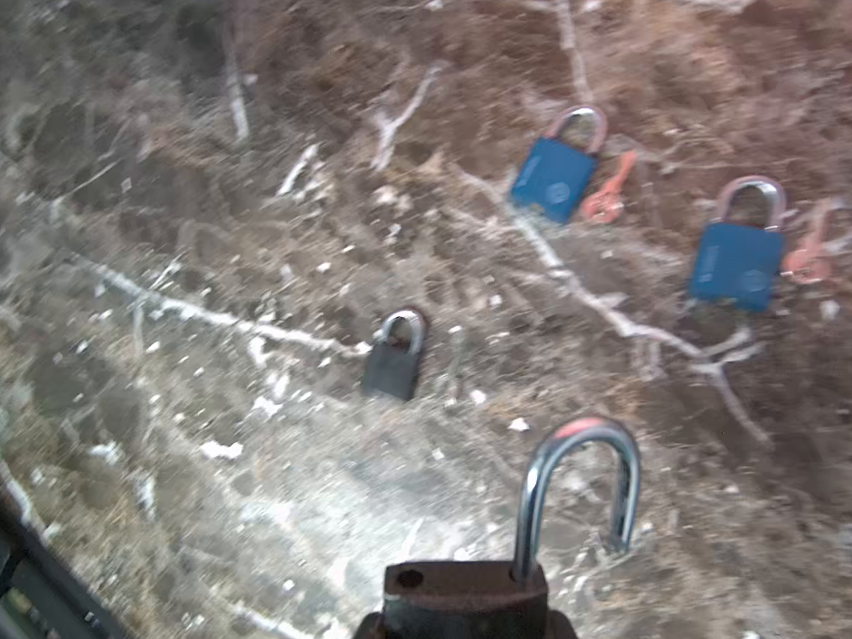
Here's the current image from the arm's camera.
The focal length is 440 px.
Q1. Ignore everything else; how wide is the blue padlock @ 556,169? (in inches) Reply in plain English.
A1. To grasp the blue padlock @ 556,169, the gripper must open about 1.4in.

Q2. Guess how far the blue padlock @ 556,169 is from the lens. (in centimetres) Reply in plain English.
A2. The depth of the blue padlock @ 556,169 is 24.3cm.

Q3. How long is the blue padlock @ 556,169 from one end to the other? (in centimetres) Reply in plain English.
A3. The estimate for the length of the blue padlock @ 556,169 is 7.0cm.

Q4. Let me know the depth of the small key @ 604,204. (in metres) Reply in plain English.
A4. Looking through the camera, the small key @ 604,204 is about 0.248m away.

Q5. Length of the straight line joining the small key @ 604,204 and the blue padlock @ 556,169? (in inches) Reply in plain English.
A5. The straight-line distance between the small key @ 604,204 and the blue padlock @ 556,169 is 1.3in.

